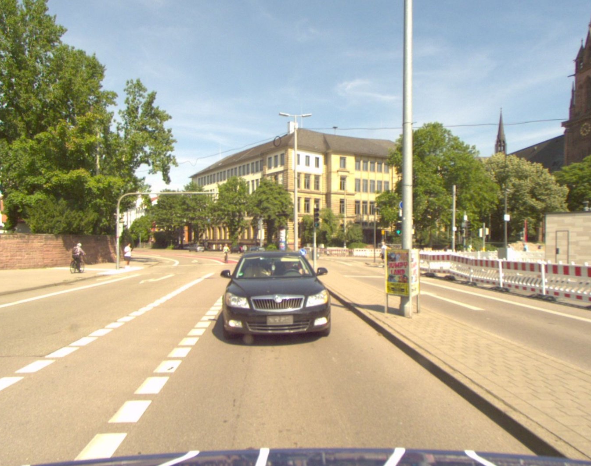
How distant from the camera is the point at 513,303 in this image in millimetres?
11926

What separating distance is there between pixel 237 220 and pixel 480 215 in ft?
135

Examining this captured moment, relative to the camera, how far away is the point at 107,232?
37.9m

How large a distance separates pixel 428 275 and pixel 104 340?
1656 centimetres

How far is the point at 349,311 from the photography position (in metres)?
9.20

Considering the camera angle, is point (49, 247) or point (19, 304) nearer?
point (19, 304)

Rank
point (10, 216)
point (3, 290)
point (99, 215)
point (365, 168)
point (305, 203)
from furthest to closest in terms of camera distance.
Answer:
point (365, 168) > point (305, 203) > point (10, 216) > point (99, 215) > point (3, 290)

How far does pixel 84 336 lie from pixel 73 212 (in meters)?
23.2

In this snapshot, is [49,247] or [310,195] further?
[310,195]

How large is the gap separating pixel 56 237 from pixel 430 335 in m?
27.5

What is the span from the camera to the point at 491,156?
67.2 m

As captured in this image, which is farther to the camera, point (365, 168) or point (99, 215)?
point (365, 168)

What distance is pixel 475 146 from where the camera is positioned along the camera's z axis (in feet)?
206

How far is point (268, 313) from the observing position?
5.87 meters

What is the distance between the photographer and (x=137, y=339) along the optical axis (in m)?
7.08

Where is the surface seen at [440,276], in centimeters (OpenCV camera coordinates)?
(767, 239, 2214)

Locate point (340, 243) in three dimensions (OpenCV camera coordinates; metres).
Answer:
(7.01, 1.86, 67.09)

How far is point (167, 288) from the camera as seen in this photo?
602 inches

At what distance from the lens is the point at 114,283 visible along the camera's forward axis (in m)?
17.5

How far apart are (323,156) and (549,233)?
207ft

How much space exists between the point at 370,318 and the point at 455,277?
11.1 metres

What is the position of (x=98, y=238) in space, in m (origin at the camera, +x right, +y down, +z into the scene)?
(-16.11, 0.48, 31.12)

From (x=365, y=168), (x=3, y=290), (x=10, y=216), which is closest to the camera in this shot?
(x=3, y=290)
